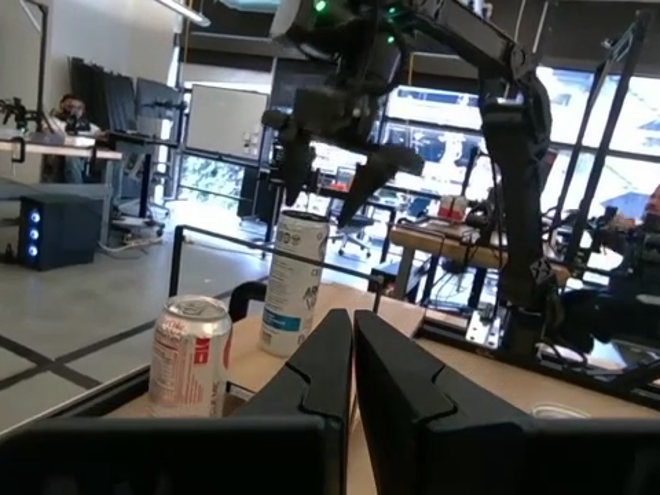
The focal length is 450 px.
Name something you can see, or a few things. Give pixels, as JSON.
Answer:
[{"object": "shelf", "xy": [417, 305]}]

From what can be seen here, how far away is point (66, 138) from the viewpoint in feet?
10.61

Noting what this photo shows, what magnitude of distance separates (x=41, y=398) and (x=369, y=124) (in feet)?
7.07

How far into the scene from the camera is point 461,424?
0.06 m

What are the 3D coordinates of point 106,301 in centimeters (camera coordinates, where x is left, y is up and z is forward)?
(163.4, -39.7, 316.5)

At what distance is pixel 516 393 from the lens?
0.65m

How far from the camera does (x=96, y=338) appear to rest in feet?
8.51

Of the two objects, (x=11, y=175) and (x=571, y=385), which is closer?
(x=571, y=385)

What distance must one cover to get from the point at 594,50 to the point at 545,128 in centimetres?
417.1

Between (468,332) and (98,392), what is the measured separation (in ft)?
2.04

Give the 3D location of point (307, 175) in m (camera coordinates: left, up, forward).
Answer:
(0.026, 0.082, 0.507)

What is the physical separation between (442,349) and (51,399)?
1.95 m

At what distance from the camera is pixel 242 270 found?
406.5cm

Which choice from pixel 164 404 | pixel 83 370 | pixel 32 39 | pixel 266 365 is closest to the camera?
pixel 164 404

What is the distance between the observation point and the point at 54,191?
3547 mm

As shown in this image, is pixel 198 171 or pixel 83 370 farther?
pixel 198 171

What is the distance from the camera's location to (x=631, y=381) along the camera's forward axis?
713mm

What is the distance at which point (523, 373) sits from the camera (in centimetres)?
72.9
